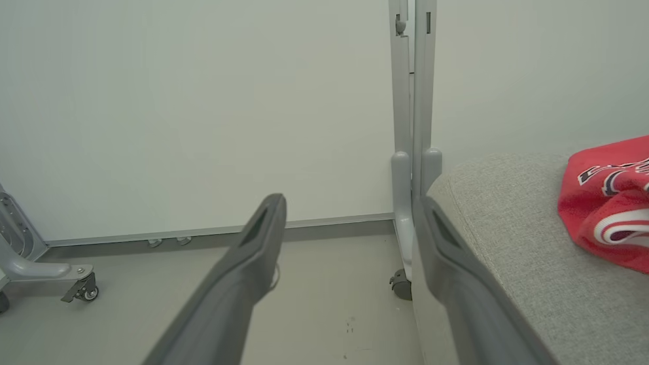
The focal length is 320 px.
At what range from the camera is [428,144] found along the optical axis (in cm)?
66.3

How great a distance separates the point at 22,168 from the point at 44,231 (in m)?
0.19

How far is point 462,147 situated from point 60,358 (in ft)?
3.01

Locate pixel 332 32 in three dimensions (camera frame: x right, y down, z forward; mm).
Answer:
(15, -269, 570)

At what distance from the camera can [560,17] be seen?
1.733 feet

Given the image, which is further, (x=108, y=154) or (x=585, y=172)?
(x=108, y=154)

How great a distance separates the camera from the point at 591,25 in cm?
52.9

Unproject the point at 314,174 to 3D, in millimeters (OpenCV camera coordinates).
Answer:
(-23, -17, 717)

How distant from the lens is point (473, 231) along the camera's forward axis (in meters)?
0.31

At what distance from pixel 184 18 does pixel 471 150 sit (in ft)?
2.00

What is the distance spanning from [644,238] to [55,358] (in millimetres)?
923

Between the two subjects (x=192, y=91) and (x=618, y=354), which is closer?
(x=618, y=354)

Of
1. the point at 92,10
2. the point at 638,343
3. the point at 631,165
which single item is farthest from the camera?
the point at 92,10

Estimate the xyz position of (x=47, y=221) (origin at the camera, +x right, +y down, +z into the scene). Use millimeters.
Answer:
(-709, 100, 826)

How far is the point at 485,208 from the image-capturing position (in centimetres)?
31.8

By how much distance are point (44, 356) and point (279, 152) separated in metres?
0.63

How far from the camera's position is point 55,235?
84.8cm

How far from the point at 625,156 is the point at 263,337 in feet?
1.97

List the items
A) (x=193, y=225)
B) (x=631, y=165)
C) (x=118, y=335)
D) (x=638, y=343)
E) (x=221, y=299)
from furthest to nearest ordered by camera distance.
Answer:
(x=193, y=225), (x=118, y=335), (x=631, y=165), (x=638, y=343), (x=221, y=299)

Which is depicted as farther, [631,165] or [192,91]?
[192,91]

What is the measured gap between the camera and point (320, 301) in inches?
26.01

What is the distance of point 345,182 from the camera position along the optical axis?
2.373ft

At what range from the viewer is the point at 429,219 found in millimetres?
97
